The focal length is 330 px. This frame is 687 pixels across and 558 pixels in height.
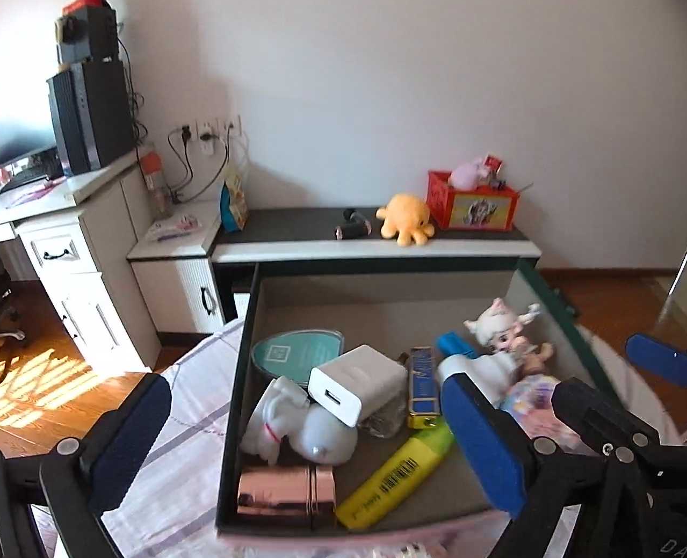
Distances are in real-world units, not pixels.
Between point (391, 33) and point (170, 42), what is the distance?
0.810 metres

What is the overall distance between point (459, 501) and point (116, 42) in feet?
4.653

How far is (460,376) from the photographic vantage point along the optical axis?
0.106 m

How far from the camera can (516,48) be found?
98.4 centimetres

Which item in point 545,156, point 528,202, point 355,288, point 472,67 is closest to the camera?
point 355,288

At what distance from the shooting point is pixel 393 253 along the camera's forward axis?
1.017 meters

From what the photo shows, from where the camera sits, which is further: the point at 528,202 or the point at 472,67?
the point at 528,202

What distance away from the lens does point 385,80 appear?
41.48 inches

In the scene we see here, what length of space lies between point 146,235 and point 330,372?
3.545 feet

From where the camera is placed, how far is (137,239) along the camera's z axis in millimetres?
987

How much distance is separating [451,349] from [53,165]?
1.453 m

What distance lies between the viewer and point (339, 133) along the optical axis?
3.775 ft

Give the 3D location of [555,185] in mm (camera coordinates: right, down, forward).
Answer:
(1066, -457, 1348)

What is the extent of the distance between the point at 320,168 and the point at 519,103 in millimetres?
917

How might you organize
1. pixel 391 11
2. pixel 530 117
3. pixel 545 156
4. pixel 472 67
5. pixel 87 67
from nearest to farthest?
pixel 87 67 → pixel 391 11 → pixel 472 67 → pixel 530 117 → pixel 545 156

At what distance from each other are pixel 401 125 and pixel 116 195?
3.409ft

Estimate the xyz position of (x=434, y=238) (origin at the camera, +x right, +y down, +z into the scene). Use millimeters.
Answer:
(319, -141, 1118)

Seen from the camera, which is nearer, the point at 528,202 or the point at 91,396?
the point at 91,396

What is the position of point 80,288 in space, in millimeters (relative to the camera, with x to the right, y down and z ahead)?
(-811, 29, 789)

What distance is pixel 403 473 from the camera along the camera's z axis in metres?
0.181

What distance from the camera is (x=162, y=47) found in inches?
33.72

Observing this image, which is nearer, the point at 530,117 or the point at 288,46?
the point at 288,46

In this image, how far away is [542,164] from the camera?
1284mm
